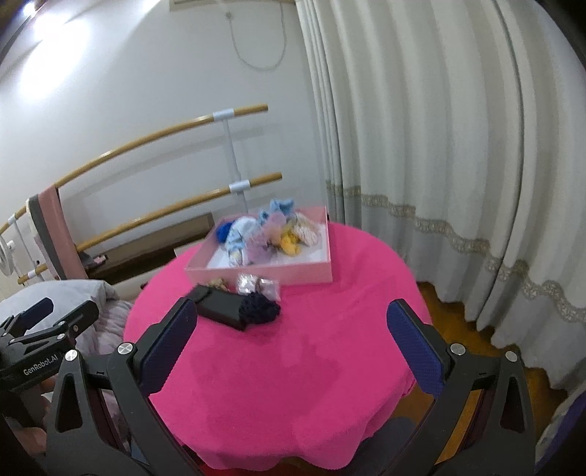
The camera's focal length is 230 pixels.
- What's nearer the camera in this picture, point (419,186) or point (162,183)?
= point (419,186)
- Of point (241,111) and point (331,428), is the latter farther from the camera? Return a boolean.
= false
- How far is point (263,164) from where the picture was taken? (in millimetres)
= 1677
